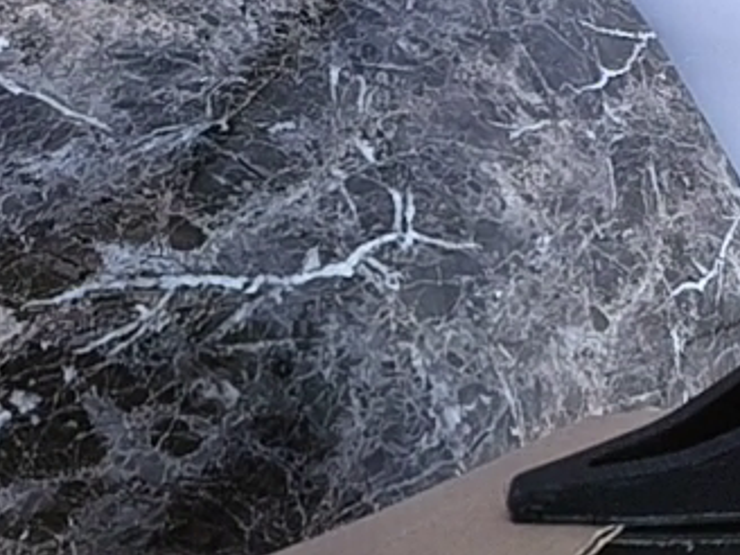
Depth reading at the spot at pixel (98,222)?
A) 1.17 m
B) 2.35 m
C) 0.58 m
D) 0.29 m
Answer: D
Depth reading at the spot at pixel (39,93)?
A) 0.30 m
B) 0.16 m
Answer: A
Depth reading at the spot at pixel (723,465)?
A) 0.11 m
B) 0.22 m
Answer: A
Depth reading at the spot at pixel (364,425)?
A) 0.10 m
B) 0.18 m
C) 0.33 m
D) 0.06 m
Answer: C
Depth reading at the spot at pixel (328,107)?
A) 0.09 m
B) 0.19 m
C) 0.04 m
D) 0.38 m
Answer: D
